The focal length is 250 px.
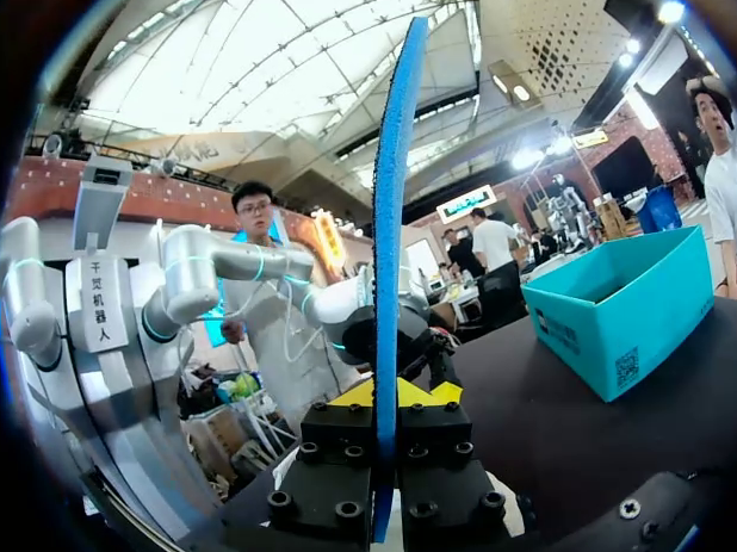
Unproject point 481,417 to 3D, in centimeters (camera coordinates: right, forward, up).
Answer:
(18.2, 33.5, -23.3)

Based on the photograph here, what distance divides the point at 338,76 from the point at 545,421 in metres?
5.713

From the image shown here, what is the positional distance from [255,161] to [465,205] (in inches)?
225.19

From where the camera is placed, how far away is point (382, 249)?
6.8 cm

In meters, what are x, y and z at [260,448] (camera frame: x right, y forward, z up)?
(-0.896, 1.519, -1.354)

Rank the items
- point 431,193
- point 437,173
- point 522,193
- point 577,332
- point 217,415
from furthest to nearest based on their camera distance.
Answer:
point 431,193, point 437,173, point 522,193, point 217,415, point 577,332

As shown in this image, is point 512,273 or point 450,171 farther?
point 450,171

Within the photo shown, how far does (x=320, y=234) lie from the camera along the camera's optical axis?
5605mm

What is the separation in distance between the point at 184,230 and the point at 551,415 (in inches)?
28.46

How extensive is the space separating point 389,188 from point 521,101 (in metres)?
7.337

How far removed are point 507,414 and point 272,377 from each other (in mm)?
787

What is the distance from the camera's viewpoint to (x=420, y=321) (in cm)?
33.3

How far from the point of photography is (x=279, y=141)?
15.461 ft

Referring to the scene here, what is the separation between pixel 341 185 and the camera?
6697 millimetres

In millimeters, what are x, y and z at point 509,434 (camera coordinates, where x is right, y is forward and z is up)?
(191, 254, -218)

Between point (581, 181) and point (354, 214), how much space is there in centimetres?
664.9

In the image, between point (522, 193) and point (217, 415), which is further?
point (522, 193)

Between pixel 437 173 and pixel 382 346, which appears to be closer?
pixel 382 346

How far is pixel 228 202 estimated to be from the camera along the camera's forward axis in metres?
3.362

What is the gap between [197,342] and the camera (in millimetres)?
2106

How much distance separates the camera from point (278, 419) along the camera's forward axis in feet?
6.479

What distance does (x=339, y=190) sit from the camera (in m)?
6.796

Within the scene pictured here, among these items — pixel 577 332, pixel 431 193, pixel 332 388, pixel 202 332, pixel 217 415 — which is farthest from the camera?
pixel 431 193
